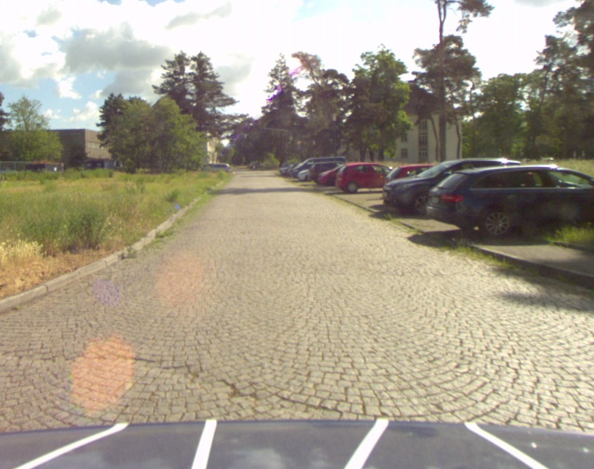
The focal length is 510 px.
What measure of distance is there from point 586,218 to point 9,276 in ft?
34.1

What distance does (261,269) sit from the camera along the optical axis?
8.16 m

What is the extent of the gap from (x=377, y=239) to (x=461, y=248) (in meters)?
1.79

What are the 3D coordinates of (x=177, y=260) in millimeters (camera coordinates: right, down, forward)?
(-2209, 463, 8927)

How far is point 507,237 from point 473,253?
1.39m

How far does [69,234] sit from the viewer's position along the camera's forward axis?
846 centimetres

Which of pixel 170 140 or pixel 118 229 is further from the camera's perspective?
pixel 170 140

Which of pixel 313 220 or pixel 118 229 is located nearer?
pixel 118 229

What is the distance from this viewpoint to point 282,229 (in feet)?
42.4

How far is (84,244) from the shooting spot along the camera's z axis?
28.4ft

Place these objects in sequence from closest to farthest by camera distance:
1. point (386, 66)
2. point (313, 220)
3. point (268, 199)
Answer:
point (313, 220), point (268, 199), point (386, 66)

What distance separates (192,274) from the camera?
25.6 feet

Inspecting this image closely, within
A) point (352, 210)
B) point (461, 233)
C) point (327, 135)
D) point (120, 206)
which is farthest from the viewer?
point (327, 135)

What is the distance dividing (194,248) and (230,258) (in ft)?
4.22

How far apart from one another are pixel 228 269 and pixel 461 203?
5227 mm

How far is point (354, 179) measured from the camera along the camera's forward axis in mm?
25574

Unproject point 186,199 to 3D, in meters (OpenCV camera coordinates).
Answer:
(-4.66, -1.42, 20.09)

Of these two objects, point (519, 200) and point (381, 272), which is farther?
point (519, 200)

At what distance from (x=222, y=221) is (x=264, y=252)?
498cm

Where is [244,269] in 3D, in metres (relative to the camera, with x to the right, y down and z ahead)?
(-0.92, 0.54, 8.22)

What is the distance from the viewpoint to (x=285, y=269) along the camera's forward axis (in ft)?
26.8

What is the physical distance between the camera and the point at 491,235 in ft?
35.7

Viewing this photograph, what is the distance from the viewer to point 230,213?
16.8 meters
